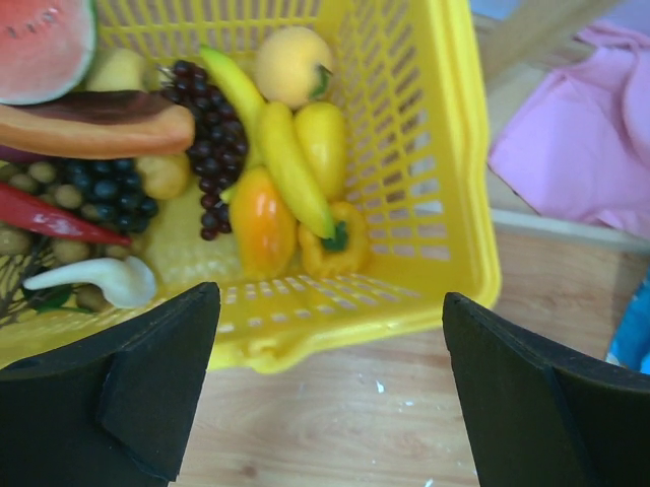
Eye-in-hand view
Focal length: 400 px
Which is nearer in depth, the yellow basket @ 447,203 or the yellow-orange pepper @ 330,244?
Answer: the yellow basket
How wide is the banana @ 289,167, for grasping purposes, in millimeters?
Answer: 35 mm
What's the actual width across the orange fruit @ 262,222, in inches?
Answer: 2.4 in
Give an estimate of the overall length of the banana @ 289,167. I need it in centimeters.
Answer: 13.8 cm
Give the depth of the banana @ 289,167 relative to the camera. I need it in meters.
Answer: 0.359 m
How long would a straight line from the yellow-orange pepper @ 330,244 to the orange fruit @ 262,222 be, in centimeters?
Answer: 6.9 cm
